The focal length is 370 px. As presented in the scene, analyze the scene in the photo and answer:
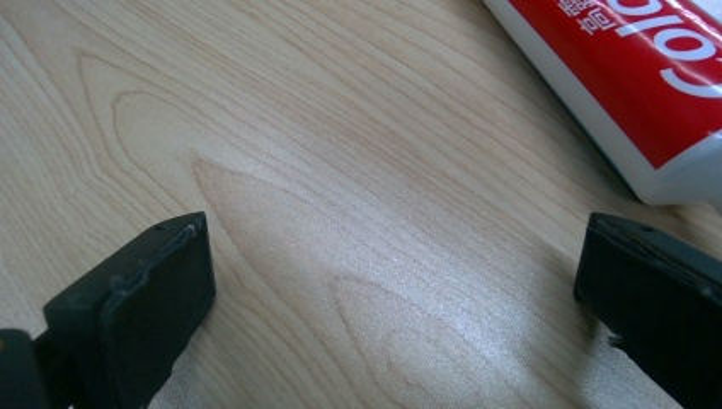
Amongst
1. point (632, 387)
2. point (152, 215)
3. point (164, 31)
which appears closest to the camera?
point (632, 387)

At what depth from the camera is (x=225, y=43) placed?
13.8cm

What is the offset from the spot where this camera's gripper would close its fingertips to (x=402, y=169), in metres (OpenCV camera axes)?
(0.004, -0.017, 0.001)

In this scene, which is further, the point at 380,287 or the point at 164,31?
the point at 164,31

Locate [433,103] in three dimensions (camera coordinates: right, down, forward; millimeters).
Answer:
(25, -34, 125)

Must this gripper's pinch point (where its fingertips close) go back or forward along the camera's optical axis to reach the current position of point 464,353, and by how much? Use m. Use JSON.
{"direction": "back", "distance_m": 0.022}

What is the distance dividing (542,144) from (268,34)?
10.6 cm

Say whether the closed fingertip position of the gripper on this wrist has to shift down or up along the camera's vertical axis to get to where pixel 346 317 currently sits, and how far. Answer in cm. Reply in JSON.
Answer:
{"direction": "down", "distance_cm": 2.2}

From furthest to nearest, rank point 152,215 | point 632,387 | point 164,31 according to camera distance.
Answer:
point 164,31 → point 152,215 → point 632,387

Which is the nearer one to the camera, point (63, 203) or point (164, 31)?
point (63, 203)

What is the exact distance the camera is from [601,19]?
0.098m

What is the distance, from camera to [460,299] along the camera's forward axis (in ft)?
0.315

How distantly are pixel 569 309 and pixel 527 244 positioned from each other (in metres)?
0.019

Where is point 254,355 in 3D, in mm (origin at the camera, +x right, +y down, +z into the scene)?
(-26, 37, 90)

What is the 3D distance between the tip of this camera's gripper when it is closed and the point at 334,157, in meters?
0.027

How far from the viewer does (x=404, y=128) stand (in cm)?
12.0

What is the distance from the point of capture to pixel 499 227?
10.5 cm

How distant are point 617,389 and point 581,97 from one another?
76 mm

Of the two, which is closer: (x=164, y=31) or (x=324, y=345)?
(x=324, y=345)

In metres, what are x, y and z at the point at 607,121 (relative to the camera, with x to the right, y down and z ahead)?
(0.066, -0.022, 0.099)

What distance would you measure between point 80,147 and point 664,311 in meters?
0.156

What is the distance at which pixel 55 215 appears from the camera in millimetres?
107

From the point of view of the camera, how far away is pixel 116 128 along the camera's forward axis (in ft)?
0.397

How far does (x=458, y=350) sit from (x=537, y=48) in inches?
3.72

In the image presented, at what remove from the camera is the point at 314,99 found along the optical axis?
0.126 meters

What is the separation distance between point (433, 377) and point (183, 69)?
129 mm

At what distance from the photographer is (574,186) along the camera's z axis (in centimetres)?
11.0
